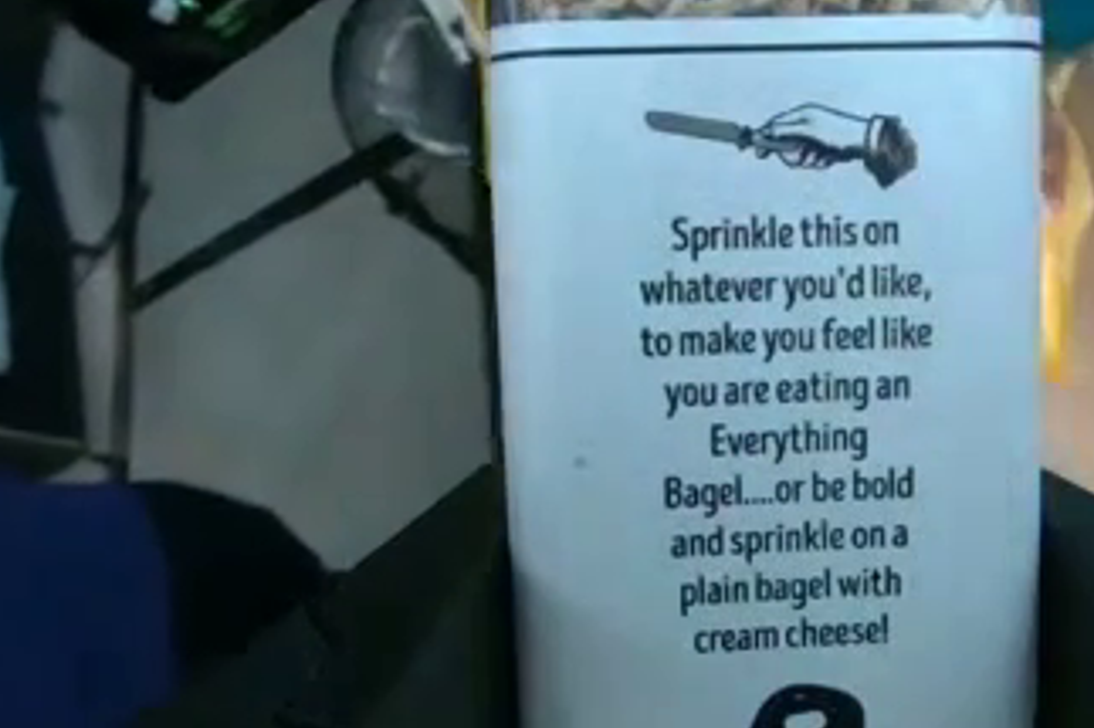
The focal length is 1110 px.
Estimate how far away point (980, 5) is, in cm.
8.3
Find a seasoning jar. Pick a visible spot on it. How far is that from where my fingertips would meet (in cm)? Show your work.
Where the fingertips would meet: pixel (784, 522), depth ~ 10.9 cm
Seasoning jar: pixel (756, 309), depth ~ 8.4 cm
Ahead = object depth - fingertip depth = 8.4 - 10.9 = -2.5 cm
Right of the fingertips ~ -0.4 cm
Down from the fingertips ~ -2.0 cm
Straight-line distance = sqrt(ahead**2 + right**2 + down**2) = sqrt((-2.5)**2 + (-0.4)**2 + (-2.0)**2) = 3.2 cm
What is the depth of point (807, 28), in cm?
8.2
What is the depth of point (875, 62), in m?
0.083
